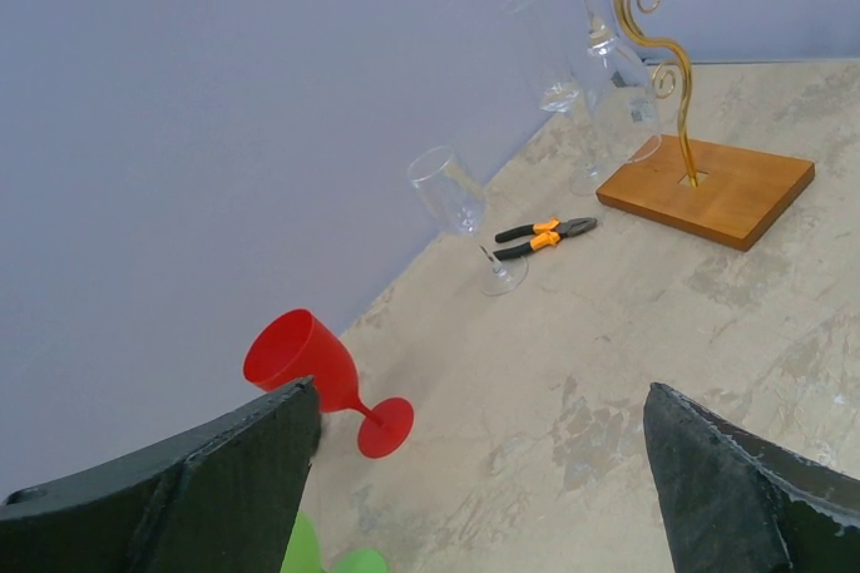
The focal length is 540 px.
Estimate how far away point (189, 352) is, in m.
0.652
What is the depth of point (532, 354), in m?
0.576
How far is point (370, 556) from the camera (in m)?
0.500
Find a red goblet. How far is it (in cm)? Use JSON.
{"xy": [288, 351], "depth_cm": 51.9}
